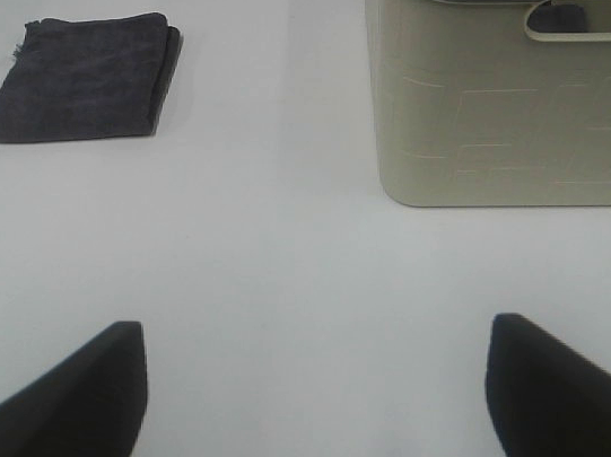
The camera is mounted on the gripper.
- The spot at <107, 194> and the spot at <206, 438>: which of them is farther from the lens?
A: the spot at <206, 438> B: the spot at <107, 194>
- B
- The spot at <415, 51> and the spot at <159, 260>: which of them is farther from the lens?
A: the spot at <415, 51> B: the spot at <159, 260>
- B
- The spot at <250, 159> and the spot at <608, 87>: which of them is farther from the lens?
A: the spot at <608, 87> B: the spot at <250, 159>
- B
- What is the depth value of the spot at <500, 430>?
A: 0.053 metres B: 0.024 metres C: 0.116 metres
- C
